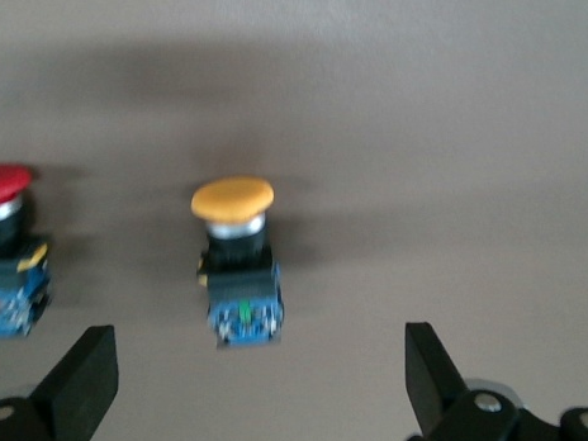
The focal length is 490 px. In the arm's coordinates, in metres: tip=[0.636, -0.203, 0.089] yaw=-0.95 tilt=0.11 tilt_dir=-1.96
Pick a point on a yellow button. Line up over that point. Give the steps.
Yellow button: pixel (235, 260)
Going straight down, the gripper lands at: (259, 244)
Gap right in the picture ≈ -0.012 m
Gap up in the picture ≈ -0.008 m
Picture right, in the arm's axes = (cos(yaw), sin(yaw)) = (cos(-0.95), sin(-0.95)) = (0.582, -0.813)
Picture up, in the arm's axes = (-sin(yaw), cos(yaw)) = (0.813, 0.582)
Move = gap right × picture right + gap up × picture up = -0.012 × (0.582, -0.813) + (-0.008) × (0.813, 0.582) = (-0.013, 0.005) m
Goal = tip + move = (0.636, -0.203) + (-0.013, 0.005) = (0.623, -0.198) m
Length of the move = √((-0.013)² + 0.005²) = 0.014 m
Lined up already (within 0.02 m)? 0.014 < 0.02, so yes
